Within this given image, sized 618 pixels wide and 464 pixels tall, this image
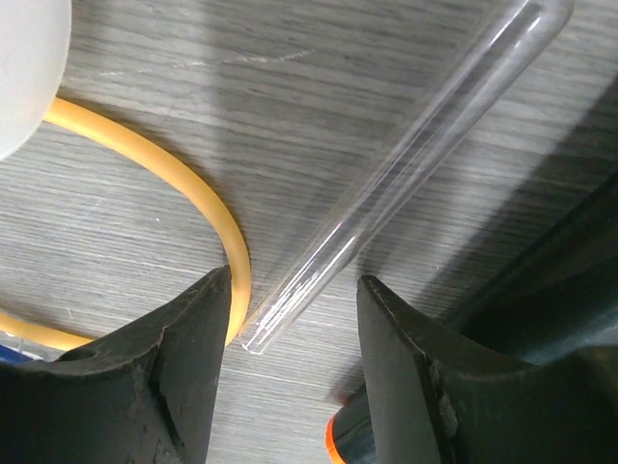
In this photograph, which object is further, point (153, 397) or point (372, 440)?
point (372, 440)

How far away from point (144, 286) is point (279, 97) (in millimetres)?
100

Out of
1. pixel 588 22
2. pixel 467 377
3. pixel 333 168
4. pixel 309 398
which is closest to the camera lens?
pixel 467 377

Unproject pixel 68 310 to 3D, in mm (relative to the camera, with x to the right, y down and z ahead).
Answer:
(-108, 35, 184)

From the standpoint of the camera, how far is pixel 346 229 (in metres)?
0.14

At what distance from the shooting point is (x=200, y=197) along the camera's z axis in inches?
5.09

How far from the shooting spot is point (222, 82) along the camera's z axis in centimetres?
10.9

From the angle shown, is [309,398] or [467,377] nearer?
[467,377]

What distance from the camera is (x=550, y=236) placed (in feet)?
0.38

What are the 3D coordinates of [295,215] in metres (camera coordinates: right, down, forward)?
(-0.004, -0.005, 0.136)

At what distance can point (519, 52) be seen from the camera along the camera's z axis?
3.86 inches

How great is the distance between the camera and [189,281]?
163 mm

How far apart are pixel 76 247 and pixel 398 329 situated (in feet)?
0.41

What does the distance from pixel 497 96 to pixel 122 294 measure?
6.08 inches

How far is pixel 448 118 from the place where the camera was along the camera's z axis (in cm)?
11.0

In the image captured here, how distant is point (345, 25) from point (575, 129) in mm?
65

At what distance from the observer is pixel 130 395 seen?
0.201 feet

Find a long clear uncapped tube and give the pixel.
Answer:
(401, 164)
